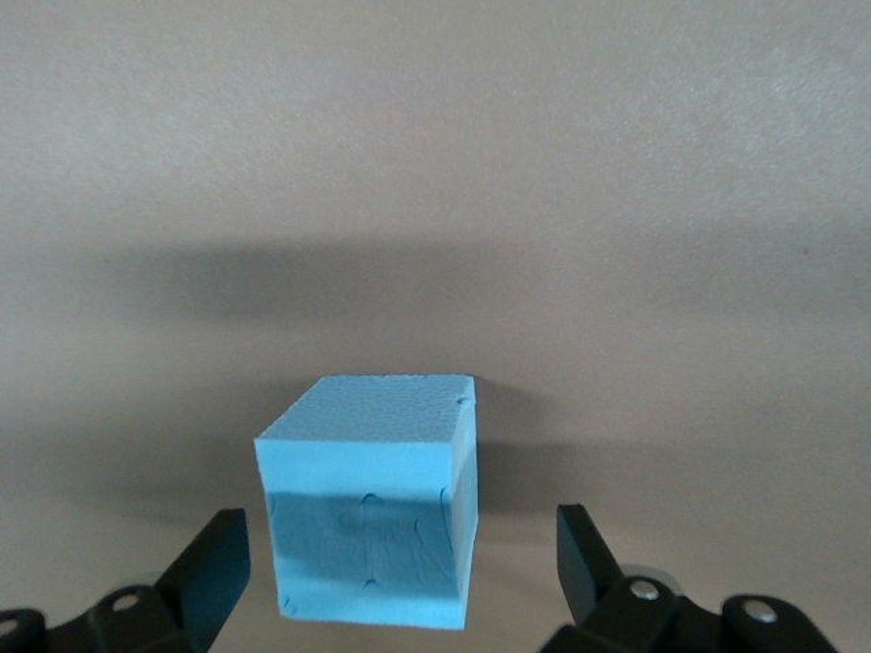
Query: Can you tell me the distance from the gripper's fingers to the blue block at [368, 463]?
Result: 37 millimetres
